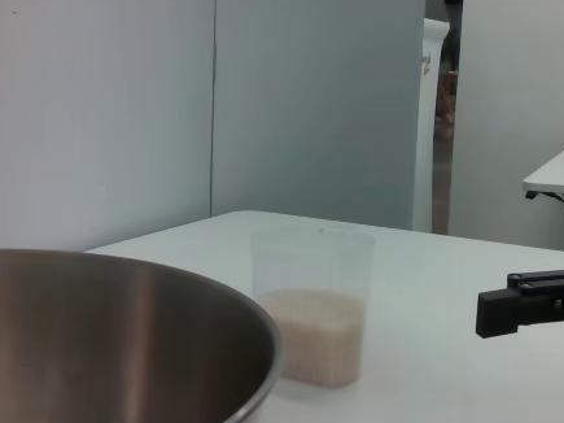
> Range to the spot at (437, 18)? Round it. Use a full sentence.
The distance from the camera to the spot at (437, 18) is 94 inches.
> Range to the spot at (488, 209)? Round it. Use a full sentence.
The distance from the camera to the spot at (488, 209) is 107 inches.
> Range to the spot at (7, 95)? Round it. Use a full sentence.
The distance from the camera to the spot at (7, 95) is 25 inches.
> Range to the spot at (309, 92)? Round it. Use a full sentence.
The distance from the camera to the spot at (309, 92) is 42 inches.
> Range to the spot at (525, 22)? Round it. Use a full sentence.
The distance from the camera to the spot at (525, 22) is 102 inches.
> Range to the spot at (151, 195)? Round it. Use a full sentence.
The distance from the camera to the spot at (151, 195) is 32 inches.
